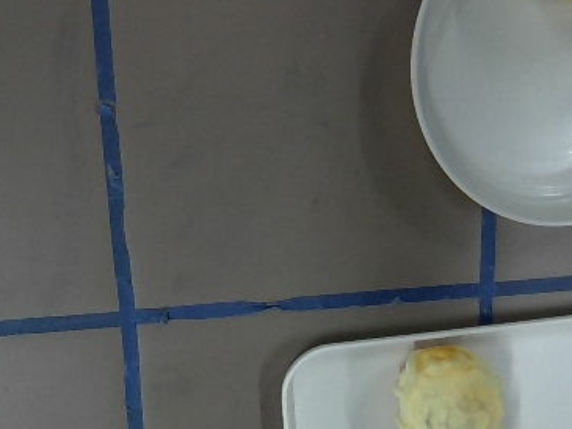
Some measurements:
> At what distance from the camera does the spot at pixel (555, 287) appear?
Around 50.5 centimetres.
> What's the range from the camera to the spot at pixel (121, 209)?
Around 44.2 centimetres.
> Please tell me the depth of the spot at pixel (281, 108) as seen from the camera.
Around 45.2 centimetres.
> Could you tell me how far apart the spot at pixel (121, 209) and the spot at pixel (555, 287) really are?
Around 29.4 centimetres.
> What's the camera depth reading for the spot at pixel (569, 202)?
Around 48.3 centimetres.
